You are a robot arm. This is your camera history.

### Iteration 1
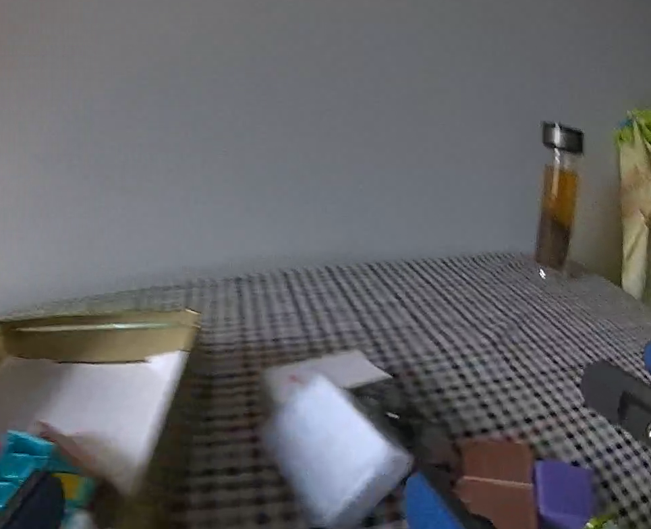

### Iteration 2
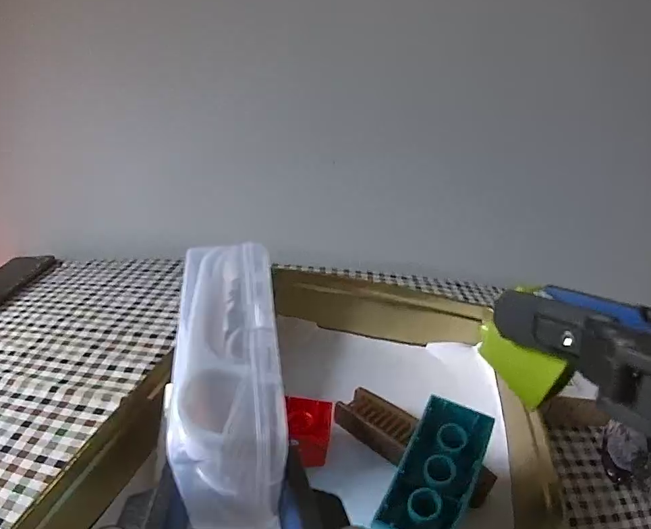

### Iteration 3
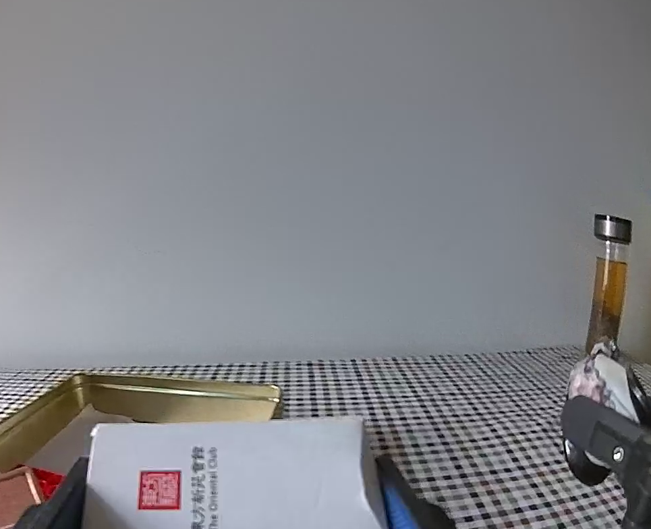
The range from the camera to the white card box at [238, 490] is 3.4 inches.
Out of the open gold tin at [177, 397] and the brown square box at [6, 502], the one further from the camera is the open gold tin.
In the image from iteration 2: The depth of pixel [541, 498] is 5.6 inches.
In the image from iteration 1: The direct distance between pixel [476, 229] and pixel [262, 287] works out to 12.9 inches.
